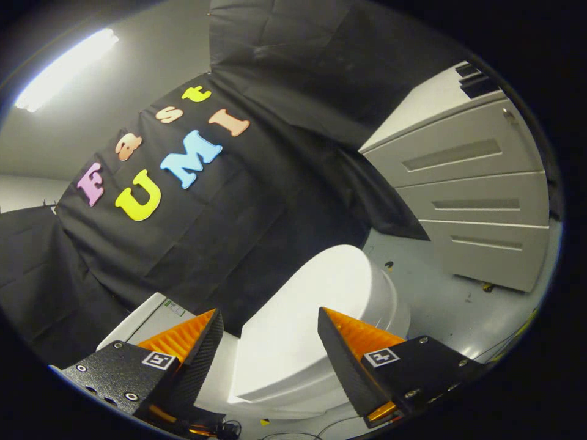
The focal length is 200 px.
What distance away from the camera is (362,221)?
47.60 inches

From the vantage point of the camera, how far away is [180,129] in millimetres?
1158

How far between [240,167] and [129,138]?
111.9cm

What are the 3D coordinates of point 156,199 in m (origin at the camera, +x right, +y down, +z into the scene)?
(-0.866, -0.162, 1.056)

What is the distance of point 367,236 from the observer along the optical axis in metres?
1.164

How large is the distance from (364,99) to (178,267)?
141.0cm

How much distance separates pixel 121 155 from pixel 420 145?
1.846 metres

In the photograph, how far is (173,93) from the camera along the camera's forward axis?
1235 millimetres

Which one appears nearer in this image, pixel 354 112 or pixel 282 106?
pixel 354 112

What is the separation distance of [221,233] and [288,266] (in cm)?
43.8

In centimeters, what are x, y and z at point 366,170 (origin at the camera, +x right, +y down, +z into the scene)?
(39.2, -30.4, 99.0)

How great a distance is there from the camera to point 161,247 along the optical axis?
100.5 cm

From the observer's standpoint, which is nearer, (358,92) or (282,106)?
(358,92)

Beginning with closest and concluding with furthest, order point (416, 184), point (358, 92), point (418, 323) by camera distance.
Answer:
1. point (416, 184)
2. point (418, 323)
3. point (358, 92)

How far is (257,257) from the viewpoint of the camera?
1.083 metres

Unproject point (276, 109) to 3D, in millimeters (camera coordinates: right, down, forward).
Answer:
(-85, -769, 1033)

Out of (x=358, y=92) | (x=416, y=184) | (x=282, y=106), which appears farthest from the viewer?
(x=282, y=106)

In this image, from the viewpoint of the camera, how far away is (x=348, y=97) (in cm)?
74.8

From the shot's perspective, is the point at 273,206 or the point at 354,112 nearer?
the point at 354,112

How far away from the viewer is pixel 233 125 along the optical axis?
3.868 ft

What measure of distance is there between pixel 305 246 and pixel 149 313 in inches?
35.60

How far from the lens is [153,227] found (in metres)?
1.021

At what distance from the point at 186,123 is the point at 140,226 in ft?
2.994
